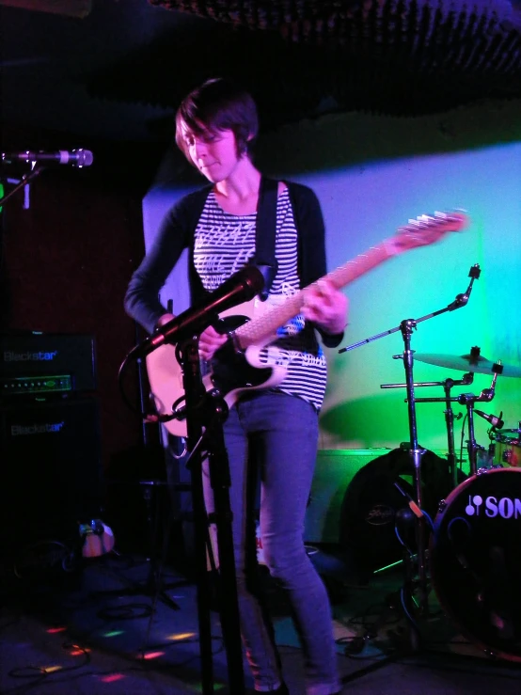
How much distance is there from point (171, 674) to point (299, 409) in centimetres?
124

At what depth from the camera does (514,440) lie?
9.14 ft

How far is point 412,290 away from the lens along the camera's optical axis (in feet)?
14.0

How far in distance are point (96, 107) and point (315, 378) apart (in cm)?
326

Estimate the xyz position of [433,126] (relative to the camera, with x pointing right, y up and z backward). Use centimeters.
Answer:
(108, 138, -423)

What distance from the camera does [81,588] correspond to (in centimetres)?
366

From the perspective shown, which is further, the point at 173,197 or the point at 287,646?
the point at 173,197

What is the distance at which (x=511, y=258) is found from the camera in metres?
3.97

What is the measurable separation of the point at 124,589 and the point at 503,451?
2.11 metres

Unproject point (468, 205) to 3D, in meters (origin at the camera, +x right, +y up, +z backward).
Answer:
(1.26, 0.86, -4.10)

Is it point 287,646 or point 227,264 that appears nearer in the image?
point 227,264

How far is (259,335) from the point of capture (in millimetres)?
1766

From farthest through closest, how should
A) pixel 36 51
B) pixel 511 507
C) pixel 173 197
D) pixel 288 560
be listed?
pixel 173 197 → pixel 36 51 → pixel 511 507 → pixel 288 560

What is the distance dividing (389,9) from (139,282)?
1.77 meters

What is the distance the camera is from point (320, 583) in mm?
1881

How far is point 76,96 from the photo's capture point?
423cm

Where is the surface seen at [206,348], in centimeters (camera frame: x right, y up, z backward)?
(-14, 0, -179)

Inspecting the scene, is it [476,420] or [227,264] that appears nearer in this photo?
[227,264]

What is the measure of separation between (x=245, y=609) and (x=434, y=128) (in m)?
3.31

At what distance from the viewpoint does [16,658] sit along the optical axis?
2.69 meters

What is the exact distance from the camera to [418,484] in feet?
9.70

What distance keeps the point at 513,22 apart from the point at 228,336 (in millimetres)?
2354

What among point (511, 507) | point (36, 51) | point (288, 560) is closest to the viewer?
point (288, 560)
